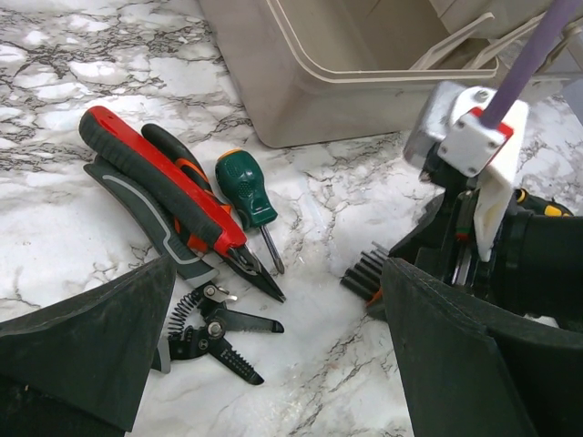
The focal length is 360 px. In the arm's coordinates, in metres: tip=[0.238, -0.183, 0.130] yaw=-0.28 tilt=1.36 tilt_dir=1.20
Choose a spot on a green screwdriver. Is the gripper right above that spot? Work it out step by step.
Green screwdriver: pixel (243, 188)
Going straight down, the gripper lands at: (222, 315)
Error right in the image: about 0.004 m
Error up in the image: about 0.088 m
Image right, in the arm's axes = (cos(yaw), sin(yaw)) = (cos(-0.28), sin(-0.28)) = (0.961, -0.276)
Image up, in the arm's axes = (-sin(yaw), cos(yaw)) = (0.276, 0.961)
Move = error right * image right + error up * image up = 0.004 * (0.961, -0.276) + 0.088 * (0.276, 0.961) = (0.028, 0.083) m
New position = tip + move = (0.238, -0.183) + (0.028, 0.083) = (0.266, -0.100) m
Distance to move = sqrt(0.028^2 + 0.083^2) = 0.088 m
Lined up (within 0.02 m)? 0.088 >= 0.02, so no
